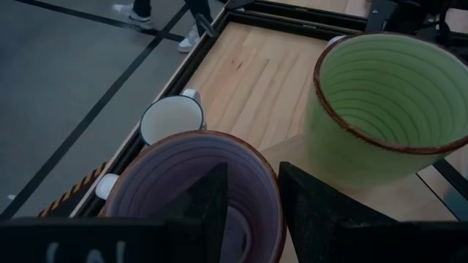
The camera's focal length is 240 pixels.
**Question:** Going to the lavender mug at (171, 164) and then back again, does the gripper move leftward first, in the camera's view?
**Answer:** yes

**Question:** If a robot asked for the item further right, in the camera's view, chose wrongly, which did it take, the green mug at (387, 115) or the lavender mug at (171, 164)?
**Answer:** the lavender mug

